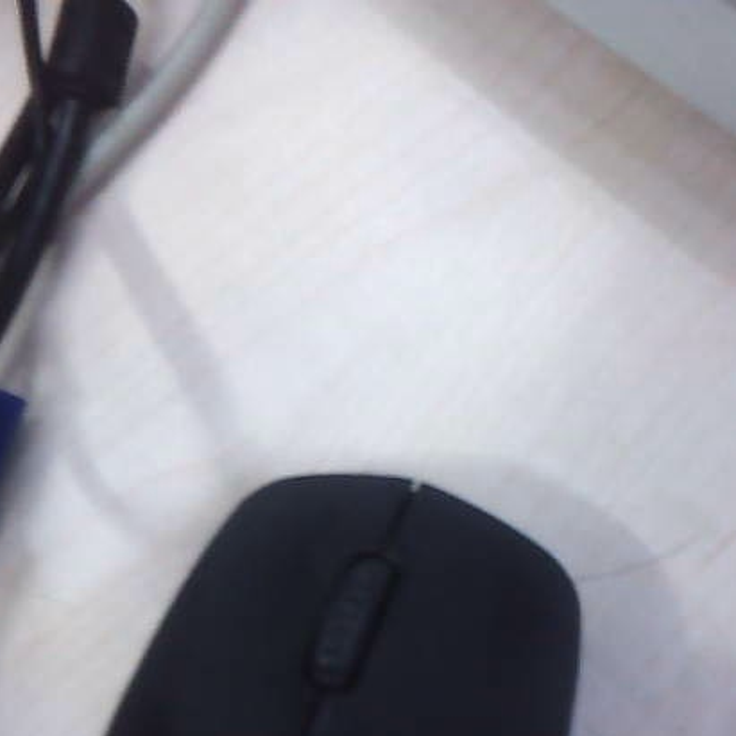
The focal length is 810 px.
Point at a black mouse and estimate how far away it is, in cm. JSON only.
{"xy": [351, 690], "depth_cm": 10.4}
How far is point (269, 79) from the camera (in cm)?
17.5
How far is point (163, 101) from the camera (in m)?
0.179
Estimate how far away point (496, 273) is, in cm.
14.8
